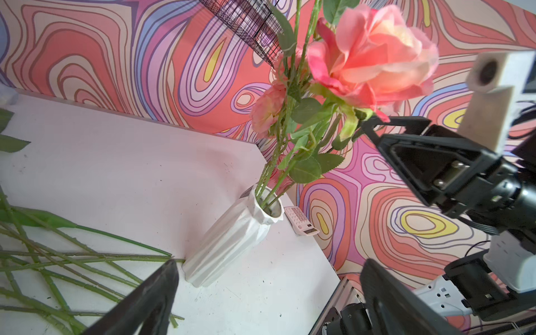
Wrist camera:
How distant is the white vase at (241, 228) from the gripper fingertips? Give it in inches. About 8.7 inches straight-line.
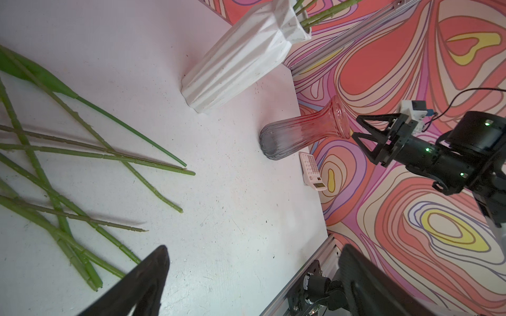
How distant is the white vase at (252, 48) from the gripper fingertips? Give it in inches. About 9.6 inches straight-line.
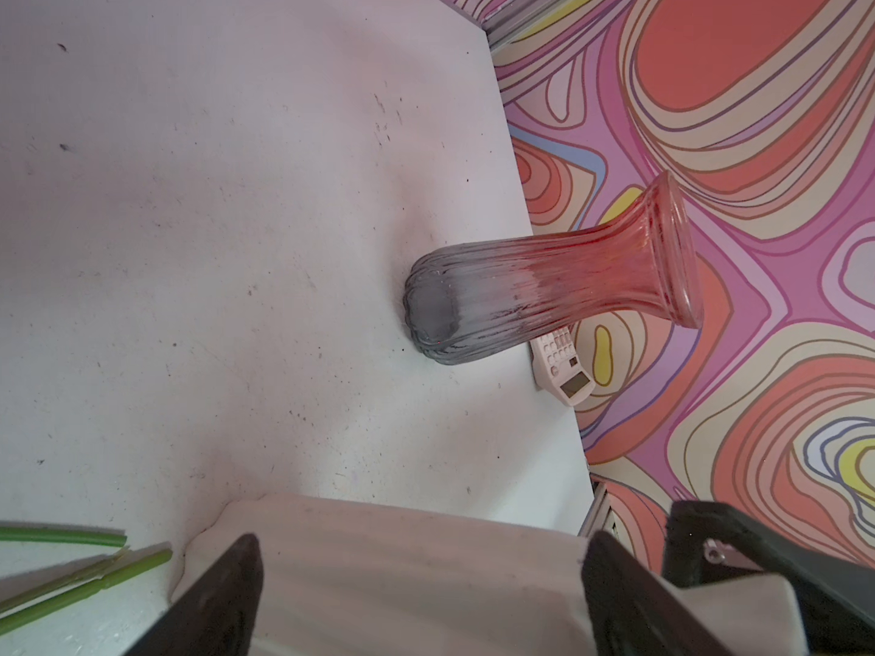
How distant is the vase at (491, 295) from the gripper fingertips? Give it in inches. About 9.5 inches straight-line.
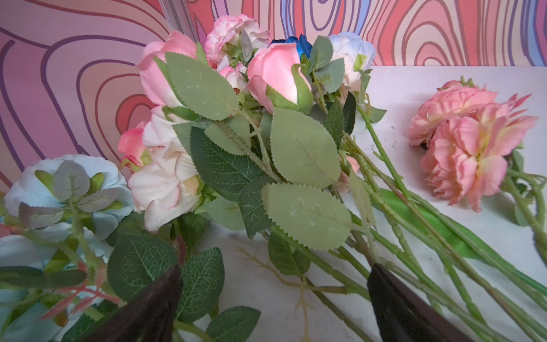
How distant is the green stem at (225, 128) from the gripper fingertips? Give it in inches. About 3.9 inches straight-line.
